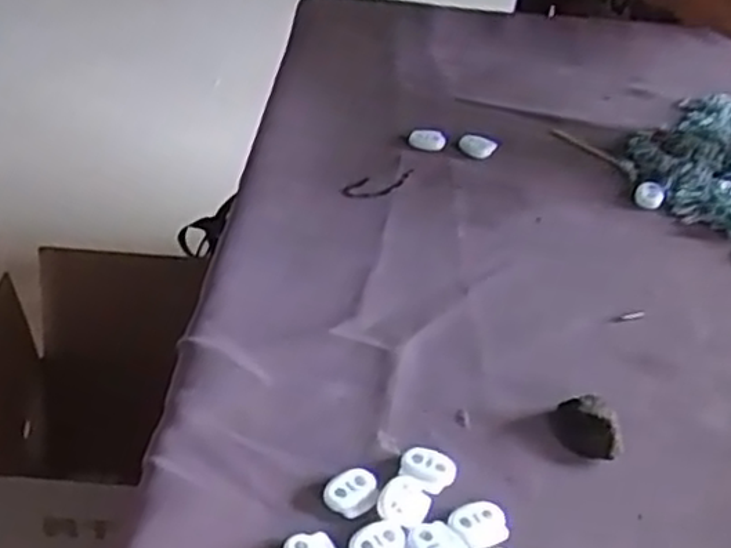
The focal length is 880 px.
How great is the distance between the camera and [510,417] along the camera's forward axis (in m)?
0.392

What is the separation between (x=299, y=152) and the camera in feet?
1.812

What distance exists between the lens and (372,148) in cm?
56.2

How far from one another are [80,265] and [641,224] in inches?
19.87

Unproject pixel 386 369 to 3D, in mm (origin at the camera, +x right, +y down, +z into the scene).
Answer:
(9, 45, 408)

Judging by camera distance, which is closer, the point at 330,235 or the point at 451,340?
the point at 451,340

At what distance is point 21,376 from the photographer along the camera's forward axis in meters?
0.795

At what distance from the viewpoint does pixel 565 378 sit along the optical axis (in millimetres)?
412

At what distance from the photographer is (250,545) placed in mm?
330

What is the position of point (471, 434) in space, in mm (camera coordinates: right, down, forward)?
(46, 70, 384)

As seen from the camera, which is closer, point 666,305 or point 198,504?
point 198,504

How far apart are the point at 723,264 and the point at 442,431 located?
20.4 cm

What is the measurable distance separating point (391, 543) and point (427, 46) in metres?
0.448

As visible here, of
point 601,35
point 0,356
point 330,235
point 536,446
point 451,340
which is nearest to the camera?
point 536,446

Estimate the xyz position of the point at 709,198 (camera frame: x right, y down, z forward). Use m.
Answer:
(0.195, -0.042, 0.522)

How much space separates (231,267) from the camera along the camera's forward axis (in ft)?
1.500

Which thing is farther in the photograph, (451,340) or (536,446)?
(451,340)

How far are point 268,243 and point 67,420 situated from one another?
1.349ft

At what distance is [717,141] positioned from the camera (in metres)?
0.556

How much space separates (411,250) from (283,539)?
0.197 metres

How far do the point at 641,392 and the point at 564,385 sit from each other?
0.118 feet

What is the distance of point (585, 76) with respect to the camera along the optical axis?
641 mm

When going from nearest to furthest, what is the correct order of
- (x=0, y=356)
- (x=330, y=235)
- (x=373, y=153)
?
(x=330, y=235) < (x=373, y=153) < (x=0, y=356)
